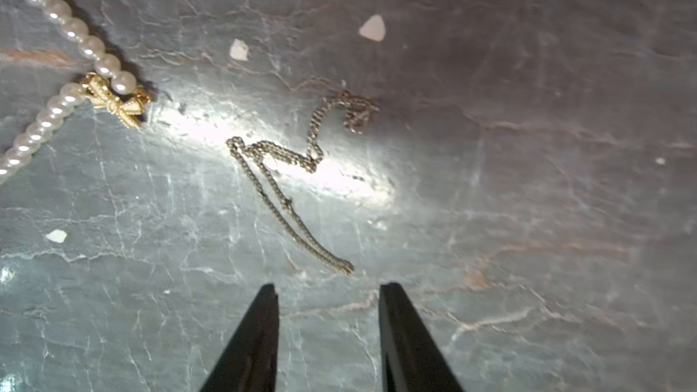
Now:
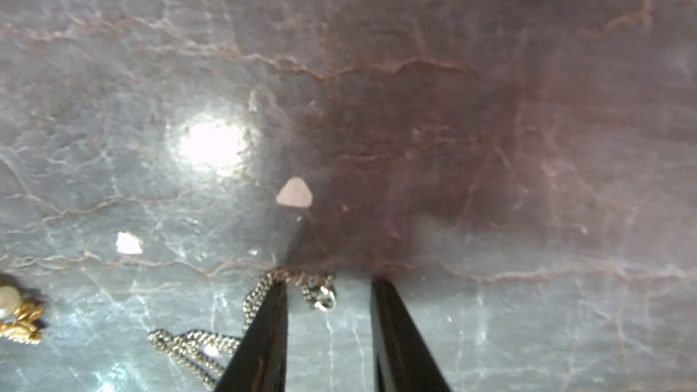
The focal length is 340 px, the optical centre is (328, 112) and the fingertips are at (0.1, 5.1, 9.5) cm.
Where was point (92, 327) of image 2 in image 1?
[182, 126]
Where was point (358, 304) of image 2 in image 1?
[394, 134]
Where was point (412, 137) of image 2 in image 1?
out of view
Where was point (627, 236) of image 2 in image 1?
[584, 104]
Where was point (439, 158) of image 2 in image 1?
[475, 17]
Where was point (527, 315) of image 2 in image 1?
[509, 163]
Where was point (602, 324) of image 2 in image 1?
[558, 180]
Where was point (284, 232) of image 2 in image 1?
[357, 59]
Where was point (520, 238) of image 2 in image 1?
[515, 93]
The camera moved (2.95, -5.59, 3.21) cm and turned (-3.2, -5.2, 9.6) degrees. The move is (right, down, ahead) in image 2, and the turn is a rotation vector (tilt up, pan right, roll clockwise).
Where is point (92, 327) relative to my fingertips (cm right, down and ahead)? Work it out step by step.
In image 1: (182, 126)
Lens distortion: small
Without the rotation = (182, 126) rotated by (3.2, 5.2, -9.6) degrees = (220, 128)
Shift in y = 128 - 327 = -199 px
Pixels from centre = 128 - 112 = 16 px
Depth = (focal length · move down - pixels from centre · move ahead) / shift = (340 · (-5.59) - 16 · 3.21) / (-199) = (-1900.6 - 51.36) / (-199) = -1951.96 / (-199) = 9.8 cm
Right of the camera ≈ -6.8 cm
Down from the camera ≈ 5.8 cm
From the fingertips = (right, down, depth) - fingertips = (-6.8, 5.8, 9.8) - (0.1, 5.1, 9.5) = (-6.9, 0.7, 0.3) cm
Would closing now pinch that exact spot? no
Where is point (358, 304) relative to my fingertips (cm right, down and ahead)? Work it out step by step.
In image 1: (394, 134)
Lens distortion: small
Without the rotation = (394, 134) rotated by (3.2, 5.2, -9.6) degrees = (428, 101)
Shift in y = 101 - 304 = -203 px
Pixels from centre = 101 - 112 = -11 px
Depth = (focal length · move down - pixels from centre · move ahead) / shift = (340 · (-5.59) - (-11) · 3.21) / (-203) = (-1900.6 - (-35.31)) / (-203) = -1865.29 / (-203) = 9.2 cm
Right of the camera ≈ 0.8 cm
Down from the camera ≈ 4.8 cm
From the fingertips = (right, down, depth) - fingertips = (0.8, 4.8, 9.2) - (0.1, 5.1, 9.5) = (0.7, -0.3, -0.3) cm
Would closing now pinch that exact spot? yes
